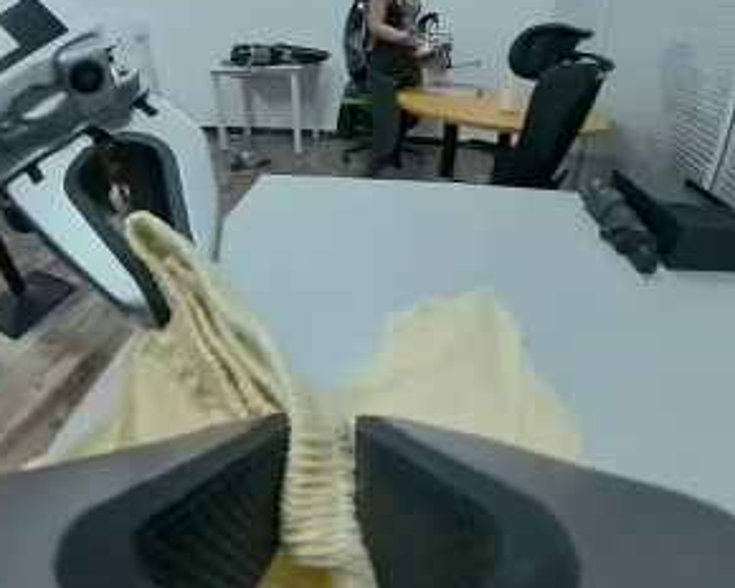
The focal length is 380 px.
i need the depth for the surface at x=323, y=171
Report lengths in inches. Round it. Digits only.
104
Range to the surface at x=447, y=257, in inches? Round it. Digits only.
23
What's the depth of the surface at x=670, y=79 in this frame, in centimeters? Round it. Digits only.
100
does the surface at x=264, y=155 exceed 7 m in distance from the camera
No
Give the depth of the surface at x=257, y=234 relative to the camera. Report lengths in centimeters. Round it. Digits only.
62
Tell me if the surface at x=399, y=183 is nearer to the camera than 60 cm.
No
